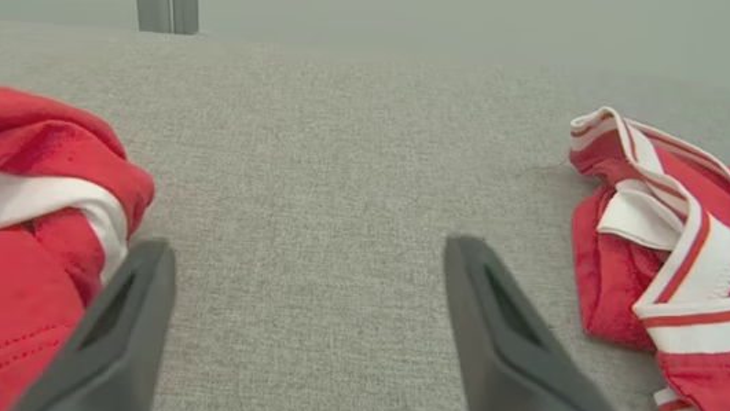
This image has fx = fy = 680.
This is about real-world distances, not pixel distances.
Distance (the point at (395, 120), the point at (422, 149))	3.3cm
the point at (630, 237) z distance from camera	27.5cm
the point at (536, 116) z-depth	41.1cm
